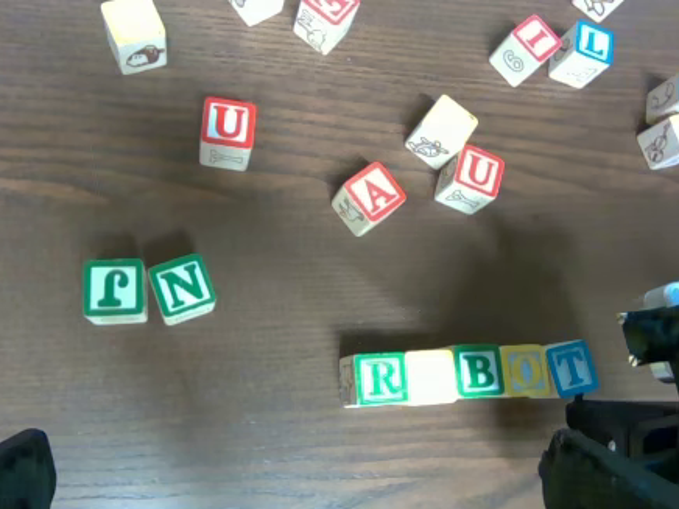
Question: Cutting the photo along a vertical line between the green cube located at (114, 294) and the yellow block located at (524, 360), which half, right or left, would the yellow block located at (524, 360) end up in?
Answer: right

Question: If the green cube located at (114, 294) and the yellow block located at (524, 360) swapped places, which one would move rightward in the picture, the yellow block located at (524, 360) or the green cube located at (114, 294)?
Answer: the green cube

